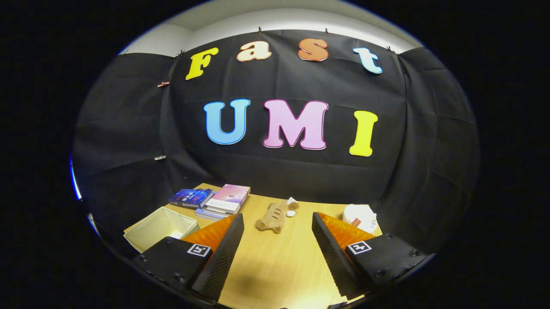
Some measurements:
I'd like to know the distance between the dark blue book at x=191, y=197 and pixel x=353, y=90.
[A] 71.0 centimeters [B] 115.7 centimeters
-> B
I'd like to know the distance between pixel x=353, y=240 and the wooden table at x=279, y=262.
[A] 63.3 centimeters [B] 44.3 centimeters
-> B
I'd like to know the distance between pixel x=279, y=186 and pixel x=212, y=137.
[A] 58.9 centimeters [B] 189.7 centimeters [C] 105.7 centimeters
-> A
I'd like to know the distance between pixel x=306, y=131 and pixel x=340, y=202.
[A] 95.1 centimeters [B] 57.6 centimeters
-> B
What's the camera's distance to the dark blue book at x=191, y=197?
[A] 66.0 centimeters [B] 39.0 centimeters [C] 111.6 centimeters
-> A
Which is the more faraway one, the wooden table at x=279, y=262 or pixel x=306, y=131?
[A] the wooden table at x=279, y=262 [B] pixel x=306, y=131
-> B
